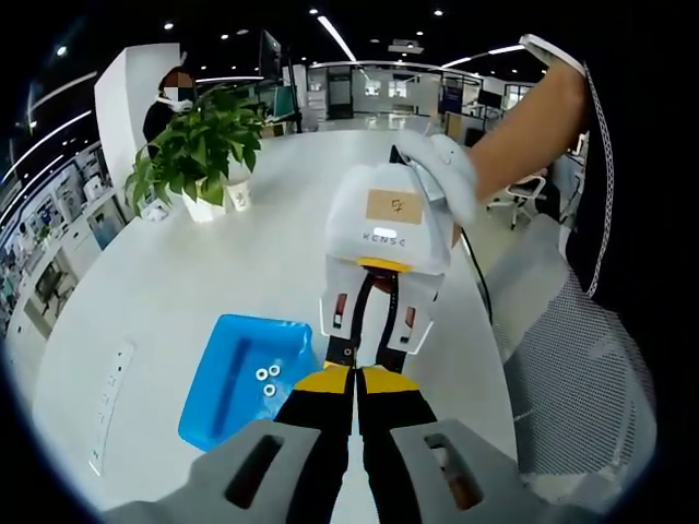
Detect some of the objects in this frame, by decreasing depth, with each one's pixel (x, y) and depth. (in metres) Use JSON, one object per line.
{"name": "black monitor", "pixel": [473, 135], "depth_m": 3.867}
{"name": "black monitor", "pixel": [486, 98], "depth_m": 3.238}
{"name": "white office chair", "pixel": [530, 188], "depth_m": 1.519}
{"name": "white paper cup", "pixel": [239, 193], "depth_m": 0.525}
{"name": "green potted plant", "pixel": [192, 158], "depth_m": 0.391}
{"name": "blue plastic tray", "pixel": [224, 395], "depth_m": 0.213}

